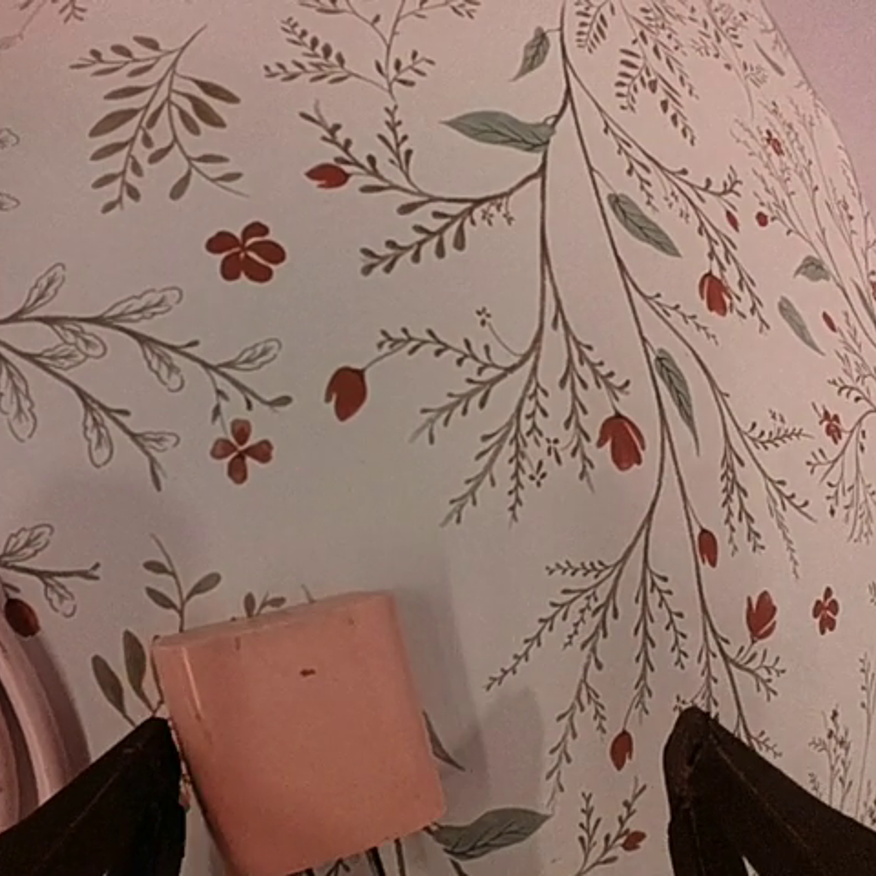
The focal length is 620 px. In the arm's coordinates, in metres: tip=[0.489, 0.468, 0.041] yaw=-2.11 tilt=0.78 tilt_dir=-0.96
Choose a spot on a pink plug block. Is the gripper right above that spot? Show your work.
Pink plug block: at (296, 719)
Where the gripper would land: (418, 752)
Gap right in the picture ≈ -0.020 m
Gap up in the picture ≈ 0.007 m
Picture right, in the arm's axes = (cos(yaw), sin(yaw)) = (cos(-2.11), sin(-2.11)) = (-0.513, -0.858)
Picture up, in the arm's axes = (-sin(yaw), cos(yaw)) = (0.858, -0.513)
Move = gap right · picture right + gap up · picture up = -0.020 · (-0.513, -0.858) + 0.007 · (0.858, -0.513) = (0.016, 0.014) m
New position = tip + move = (0.489, 0.468) + (0.016, 0.014) = (0.505, 0.482) m
Distance to move = √(0.016² + 0.014²) = 0.021 m
Lined up (within 0.02 m)? 0.021 ≥ 0.02, so no
